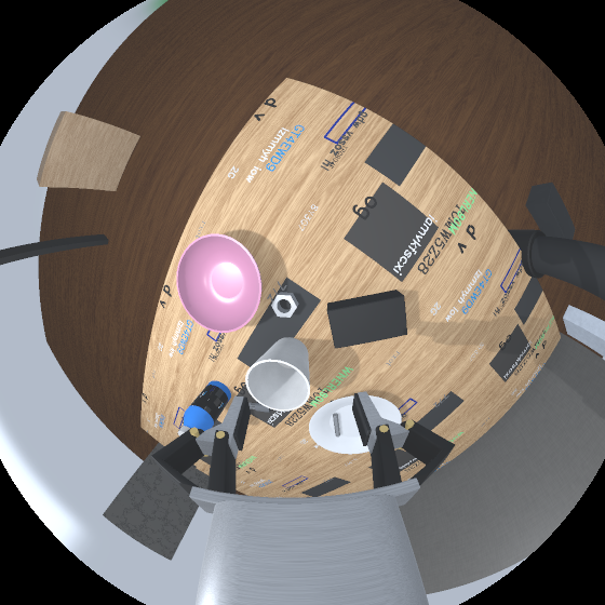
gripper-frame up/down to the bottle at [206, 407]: 163 mm down
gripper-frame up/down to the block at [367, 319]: 2 mm up
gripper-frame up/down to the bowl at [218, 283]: 36 mm up
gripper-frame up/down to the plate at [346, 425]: 233 mm down
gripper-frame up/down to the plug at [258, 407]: 196 mm down
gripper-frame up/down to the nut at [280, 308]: 1 mm up
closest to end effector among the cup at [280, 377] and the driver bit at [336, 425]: The cup
